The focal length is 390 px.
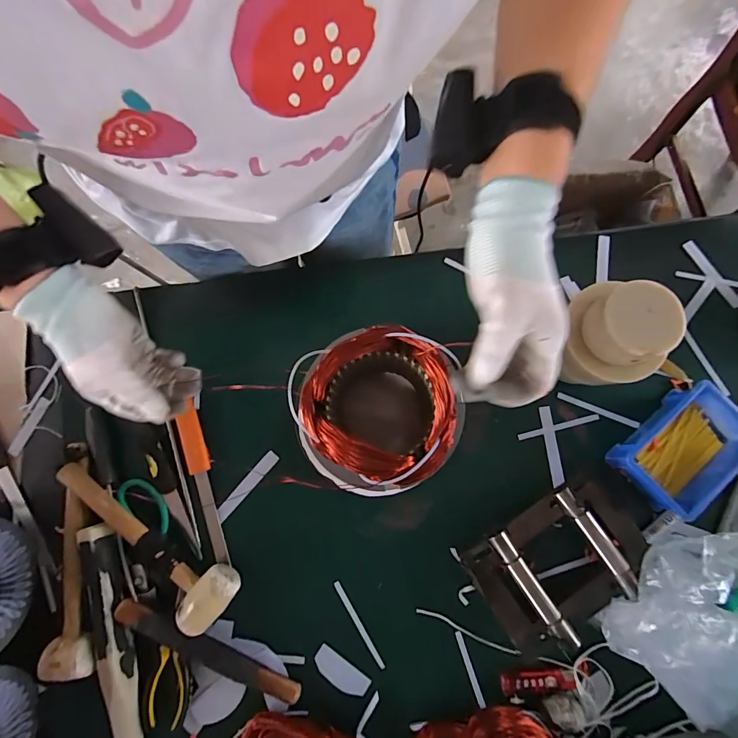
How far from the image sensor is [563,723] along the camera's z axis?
43.0 cm

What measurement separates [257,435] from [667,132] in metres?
1.42

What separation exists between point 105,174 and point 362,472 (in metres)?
0.33

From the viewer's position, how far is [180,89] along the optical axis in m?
0.17

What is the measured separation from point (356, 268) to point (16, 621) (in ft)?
2.04

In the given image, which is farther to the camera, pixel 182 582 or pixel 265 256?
pixel 182 582

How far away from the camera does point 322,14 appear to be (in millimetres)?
169

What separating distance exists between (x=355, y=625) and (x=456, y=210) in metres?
1.28

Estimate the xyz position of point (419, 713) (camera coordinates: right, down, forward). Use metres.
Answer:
(0.059, 0.403, 0.461)

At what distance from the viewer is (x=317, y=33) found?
174 millimetres

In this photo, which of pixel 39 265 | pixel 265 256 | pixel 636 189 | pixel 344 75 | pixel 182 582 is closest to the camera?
pixel 344 75

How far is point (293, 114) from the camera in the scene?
206mm

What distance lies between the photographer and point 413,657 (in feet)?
1.54

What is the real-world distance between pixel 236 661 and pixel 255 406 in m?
0.31

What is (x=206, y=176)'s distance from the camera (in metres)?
0.25

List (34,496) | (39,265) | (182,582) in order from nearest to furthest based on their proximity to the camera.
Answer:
(39,265), (182,582), (34,496)

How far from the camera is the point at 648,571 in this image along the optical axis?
42.4 centimetres

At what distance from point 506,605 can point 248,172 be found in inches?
19.73

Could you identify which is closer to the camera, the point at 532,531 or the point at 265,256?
the point at 265,256

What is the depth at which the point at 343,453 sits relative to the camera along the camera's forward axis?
0.35 metres

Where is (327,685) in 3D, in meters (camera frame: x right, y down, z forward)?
(-0.049, 0.375, 0.467)

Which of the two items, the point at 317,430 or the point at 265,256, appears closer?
the point at 317,430

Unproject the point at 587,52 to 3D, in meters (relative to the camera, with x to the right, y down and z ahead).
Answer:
(0.141, -0.204, 0.254)
